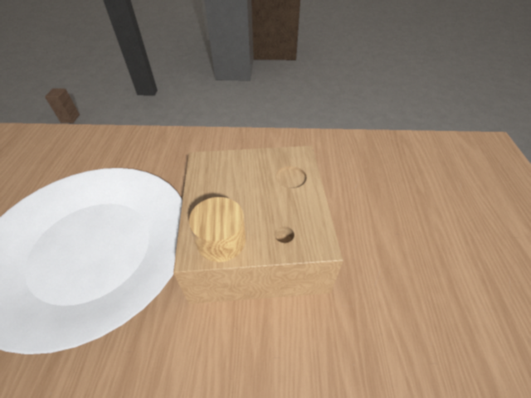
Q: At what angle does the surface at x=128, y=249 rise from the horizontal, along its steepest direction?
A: 0°
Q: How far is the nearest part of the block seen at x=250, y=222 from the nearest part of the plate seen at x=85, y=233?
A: 4 mm
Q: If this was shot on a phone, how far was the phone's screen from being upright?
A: 49°
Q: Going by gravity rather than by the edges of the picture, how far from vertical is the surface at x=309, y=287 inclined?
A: 0°
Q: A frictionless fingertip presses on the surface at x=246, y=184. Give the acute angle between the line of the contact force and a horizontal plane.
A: 90°
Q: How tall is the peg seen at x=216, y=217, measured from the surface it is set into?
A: 39 mm
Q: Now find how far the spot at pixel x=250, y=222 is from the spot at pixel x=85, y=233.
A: 245 mm
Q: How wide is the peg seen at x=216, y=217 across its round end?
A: 52 mm
